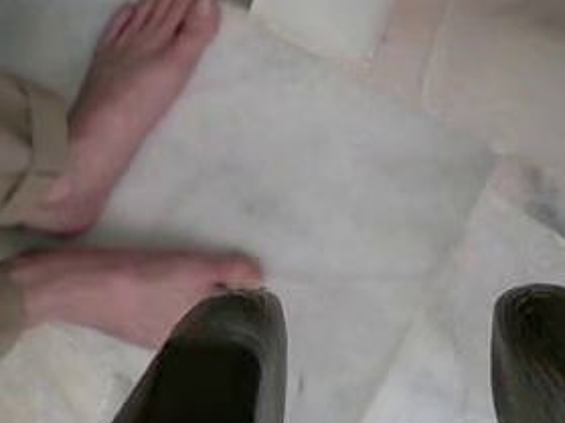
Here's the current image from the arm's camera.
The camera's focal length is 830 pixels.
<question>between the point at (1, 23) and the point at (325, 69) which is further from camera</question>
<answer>the point at (1, 23)</answer>
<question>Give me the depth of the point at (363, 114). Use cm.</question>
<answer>64.9 cm</answer>
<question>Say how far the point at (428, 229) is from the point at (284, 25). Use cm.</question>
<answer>20.4 cm</answer>
